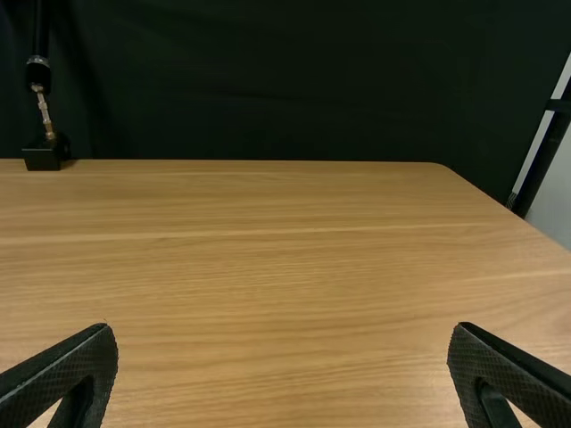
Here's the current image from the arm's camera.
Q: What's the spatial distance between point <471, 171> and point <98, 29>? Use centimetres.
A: Estimated: 77.0 centimetres.
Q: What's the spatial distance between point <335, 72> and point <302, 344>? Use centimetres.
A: Estimated: 50.9 centimetres.
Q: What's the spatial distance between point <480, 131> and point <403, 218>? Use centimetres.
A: Estimated: 37.6 centimetres.
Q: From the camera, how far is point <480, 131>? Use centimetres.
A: Approximately 70.9 centimetres.
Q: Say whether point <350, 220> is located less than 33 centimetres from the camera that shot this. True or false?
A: false
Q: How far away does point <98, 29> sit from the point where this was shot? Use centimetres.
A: I'd say 56.1 centimetres.
